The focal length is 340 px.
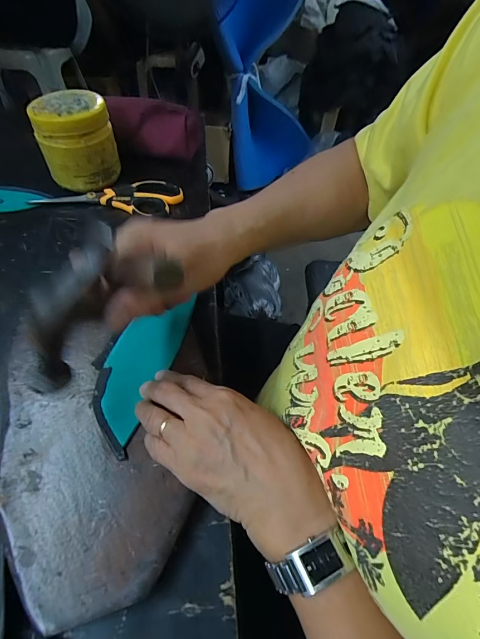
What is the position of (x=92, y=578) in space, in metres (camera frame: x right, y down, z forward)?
(-0.097, 0.170, 0.217)

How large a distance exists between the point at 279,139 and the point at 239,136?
0.755 feet

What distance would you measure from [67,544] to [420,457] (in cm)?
23.4

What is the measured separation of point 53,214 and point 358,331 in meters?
0.442

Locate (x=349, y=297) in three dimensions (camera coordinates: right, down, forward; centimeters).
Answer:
(7.0, -1.4, 21.9)

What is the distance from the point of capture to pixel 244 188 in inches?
67.33

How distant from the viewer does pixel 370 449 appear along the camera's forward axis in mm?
169

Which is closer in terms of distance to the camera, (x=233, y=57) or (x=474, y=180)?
(x=474, y=180)

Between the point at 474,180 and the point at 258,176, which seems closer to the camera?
the point at 474,180

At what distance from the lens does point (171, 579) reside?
9.24 inches

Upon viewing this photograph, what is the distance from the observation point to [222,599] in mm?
228

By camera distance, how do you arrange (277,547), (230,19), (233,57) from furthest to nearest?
(233,57)
(230,19)
(277,547)

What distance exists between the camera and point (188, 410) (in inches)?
9.23

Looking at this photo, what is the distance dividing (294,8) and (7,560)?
1726 mm

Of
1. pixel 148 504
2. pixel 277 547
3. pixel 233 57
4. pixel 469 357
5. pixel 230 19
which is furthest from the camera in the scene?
pixel 233 57

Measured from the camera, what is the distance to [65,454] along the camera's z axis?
266mm

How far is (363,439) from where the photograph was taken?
0.175m

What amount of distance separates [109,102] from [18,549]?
0.536 metres

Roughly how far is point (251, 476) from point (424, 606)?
10.0 cm

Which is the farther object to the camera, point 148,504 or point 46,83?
point 46,83

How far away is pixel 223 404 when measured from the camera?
23.2 centimetres

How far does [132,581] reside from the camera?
0.711ft

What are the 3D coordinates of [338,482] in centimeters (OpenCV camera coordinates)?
(5.4, 9.0, 18.3)
